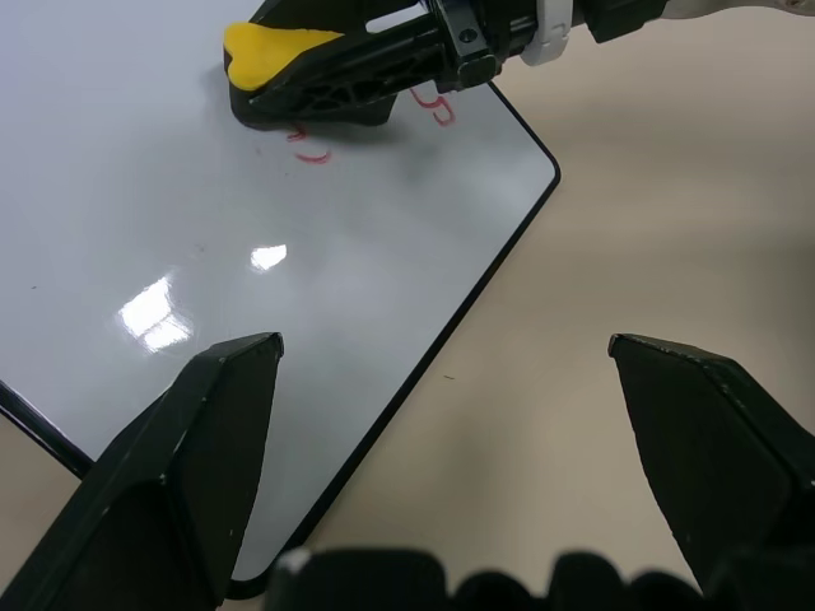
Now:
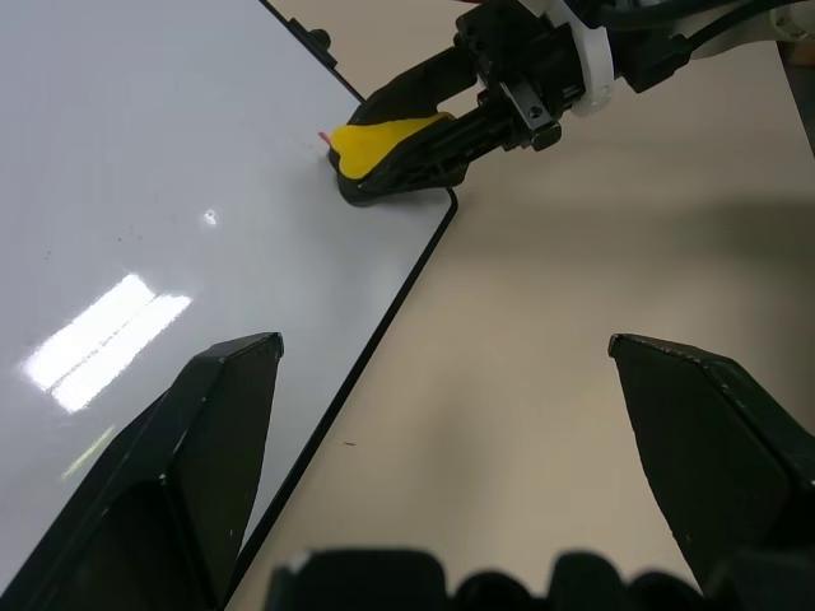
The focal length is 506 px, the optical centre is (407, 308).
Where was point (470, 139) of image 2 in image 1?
moved
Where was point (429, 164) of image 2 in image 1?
moved
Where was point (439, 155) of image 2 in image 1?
moved
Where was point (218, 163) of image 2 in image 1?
hidden
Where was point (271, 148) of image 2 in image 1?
hidden
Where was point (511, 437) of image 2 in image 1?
[570, 380]
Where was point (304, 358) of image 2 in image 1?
[383, 282]
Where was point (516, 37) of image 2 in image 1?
out of view
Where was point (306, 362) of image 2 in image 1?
[384, 286]
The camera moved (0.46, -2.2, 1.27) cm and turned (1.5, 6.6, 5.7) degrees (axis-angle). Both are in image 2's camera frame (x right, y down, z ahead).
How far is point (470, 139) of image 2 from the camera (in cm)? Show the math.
Same point in image 1: it moved, so can't triangulate
Estimated depth: about 21.9 cm
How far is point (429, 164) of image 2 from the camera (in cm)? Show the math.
Same point in image 1: it moved, so can't triangulate
Estimated depth: about 22.6 cm
